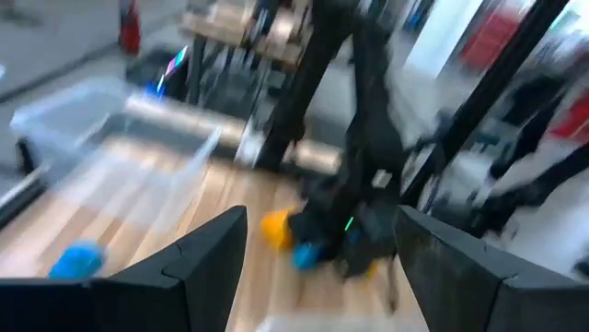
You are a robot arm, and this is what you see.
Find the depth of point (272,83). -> Approximately 108.4 in
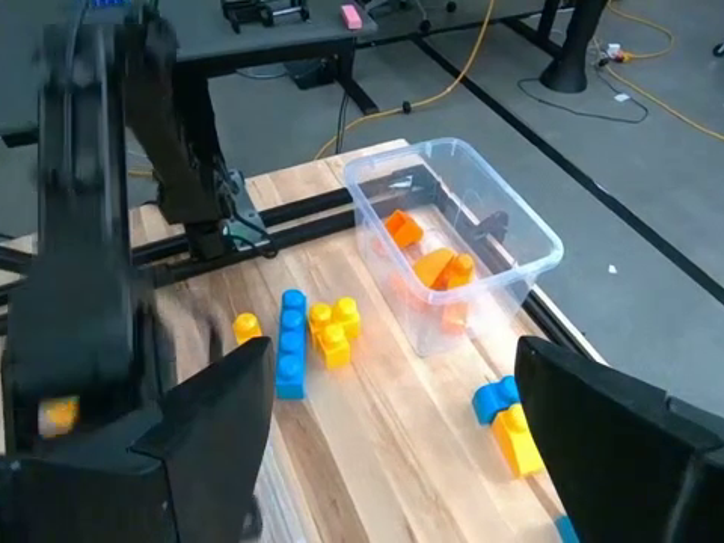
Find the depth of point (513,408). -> Approximately 21.2 in
